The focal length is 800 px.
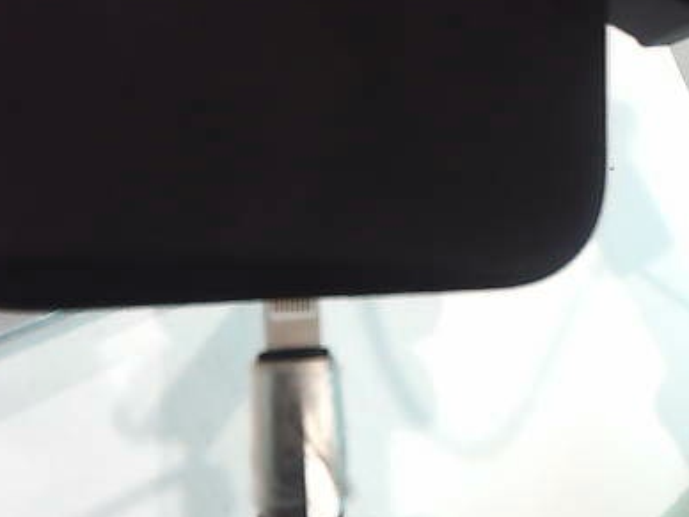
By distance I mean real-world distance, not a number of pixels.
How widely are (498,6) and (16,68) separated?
49 mm

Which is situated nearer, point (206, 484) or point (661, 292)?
point (206, 484)

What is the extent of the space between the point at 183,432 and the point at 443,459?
9.0cm

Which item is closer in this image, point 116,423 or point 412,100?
point 412,100

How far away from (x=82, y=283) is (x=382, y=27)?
0.040m

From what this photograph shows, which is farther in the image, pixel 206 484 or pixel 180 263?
pixel 206 484

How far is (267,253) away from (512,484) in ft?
0.722

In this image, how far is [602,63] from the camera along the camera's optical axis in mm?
93

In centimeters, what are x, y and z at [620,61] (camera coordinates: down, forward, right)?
(-9.3, 37.3, 13.0)

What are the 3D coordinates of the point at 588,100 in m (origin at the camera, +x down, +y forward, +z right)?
(-0.018, 0.092, 0.028)

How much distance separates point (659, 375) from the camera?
0.335m

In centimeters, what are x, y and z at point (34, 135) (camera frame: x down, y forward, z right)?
(-1.1, 7.6, -2.8)

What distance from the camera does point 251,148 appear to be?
0.081 metres

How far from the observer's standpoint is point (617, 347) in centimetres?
32.4

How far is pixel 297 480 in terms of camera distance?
87 millimetres

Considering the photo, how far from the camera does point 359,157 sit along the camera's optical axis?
8.4 cm

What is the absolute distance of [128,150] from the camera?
78 mm

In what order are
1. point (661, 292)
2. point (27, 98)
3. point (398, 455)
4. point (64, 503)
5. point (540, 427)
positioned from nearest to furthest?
point (27, 98)
point (64, 503)
point (398, 455)
point (540, 427)
point (661, 292)

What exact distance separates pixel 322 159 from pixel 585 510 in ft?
0.828

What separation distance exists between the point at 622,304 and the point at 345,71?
10.91 inches

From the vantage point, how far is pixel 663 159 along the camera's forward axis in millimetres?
371

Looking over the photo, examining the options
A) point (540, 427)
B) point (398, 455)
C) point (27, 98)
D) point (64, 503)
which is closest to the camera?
point (27, 98)

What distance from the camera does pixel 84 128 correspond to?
77mm
